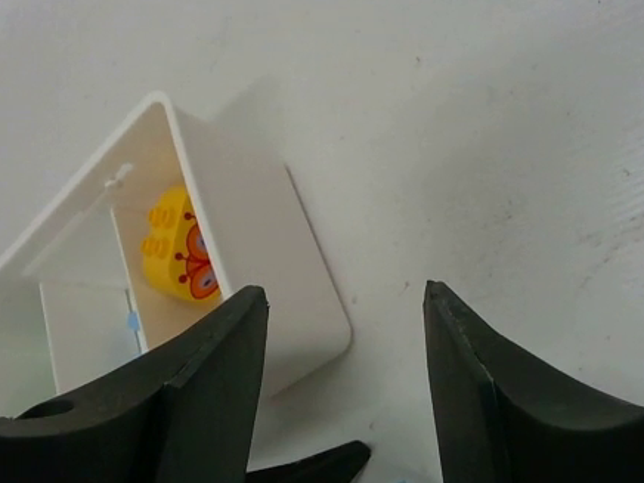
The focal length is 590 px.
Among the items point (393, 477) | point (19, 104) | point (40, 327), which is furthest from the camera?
point (19, 104)

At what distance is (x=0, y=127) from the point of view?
0.61 meters

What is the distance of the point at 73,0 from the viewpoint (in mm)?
548

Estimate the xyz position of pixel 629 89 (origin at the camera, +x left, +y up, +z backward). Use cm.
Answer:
(-12.7, 6.3, -23.0)

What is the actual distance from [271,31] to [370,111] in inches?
4.09

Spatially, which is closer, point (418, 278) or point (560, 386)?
point (560, 386)

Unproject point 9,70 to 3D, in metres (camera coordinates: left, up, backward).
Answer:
(0.323, 0.178, -0.619)

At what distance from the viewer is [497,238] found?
0.855ft

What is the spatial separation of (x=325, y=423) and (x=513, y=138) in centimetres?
17.3

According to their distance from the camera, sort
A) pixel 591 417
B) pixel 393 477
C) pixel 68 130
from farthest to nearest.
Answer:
1. pixel 68 130
2. pixel 393 477
3. pixel 591 417

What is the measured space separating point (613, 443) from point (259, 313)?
4.18 inches

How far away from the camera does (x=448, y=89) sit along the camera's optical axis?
0.934ft

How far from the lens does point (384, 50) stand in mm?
312

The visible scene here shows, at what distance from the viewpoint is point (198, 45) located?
0.42 metres

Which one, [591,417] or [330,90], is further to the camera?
[330,90]

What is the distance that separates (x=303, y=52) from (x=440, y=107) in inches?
4.20

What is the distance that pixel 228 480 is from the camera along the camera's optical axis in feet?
0.36

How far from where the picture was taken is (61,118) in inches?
20.99

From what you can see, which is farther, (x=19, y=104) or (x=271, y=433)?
(x=19, y=104)

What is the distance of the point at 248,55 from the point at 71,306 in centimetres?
20.0

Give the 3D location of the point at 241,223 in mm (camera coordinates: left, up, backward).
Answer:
(36, 8, -268)

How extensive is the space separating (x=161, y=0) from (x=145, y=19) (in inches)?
0.86

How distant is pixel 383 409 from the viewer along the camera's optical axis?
0.29 m
